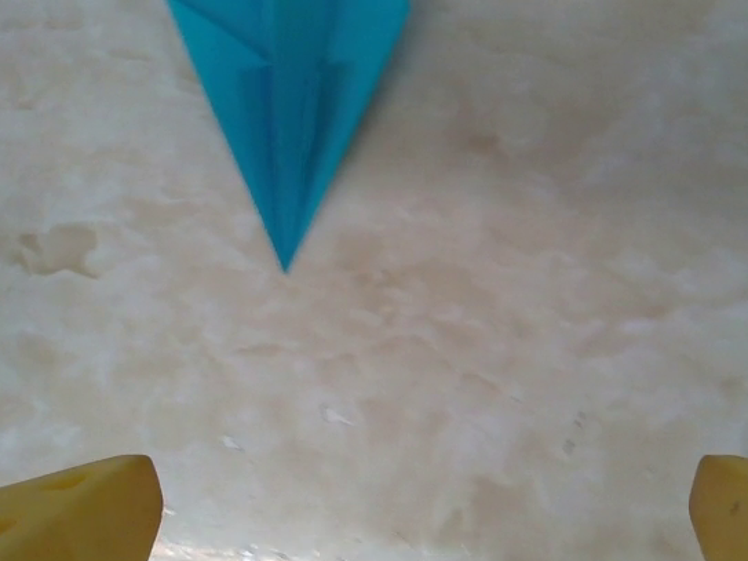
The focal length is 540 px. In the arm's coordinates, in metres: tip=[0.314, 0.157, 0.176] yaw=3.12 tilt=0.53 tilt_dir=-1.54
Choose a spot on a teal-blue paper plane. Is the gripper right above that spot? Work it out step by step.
Teal-blue paper plane: at (291, 25)
Spot straight below the gripper: (435, 379)
Gap right in the image ~ -0.067 m
Gap up in the image ~ 0.168 m
Image right, in the arm's axes = (cos(yaw), sin(yaw)) = (cos(3.12), sin(3.12)) = (-1.000, 0.022)
Image up, in the arm's axes = (-sin(yaw), cos(yaw)) = (-0.022, -1.000)
Move = gap right * image right + gap up * image up = -0.067 * (-1.000, 0.022) + 0.168 * (-0.022, -1.000) = (0.063, -0.169) m
Goal = tip + move = (0.314, 0.157) + (0.063, -0.169) = (0.377, -0.012) m
Distance to move = sqrt(0.063**2 + (-0.169)**2) = 0.180 m
Lined up (within 0.02 m)? 0.180 >= 0.02, so no
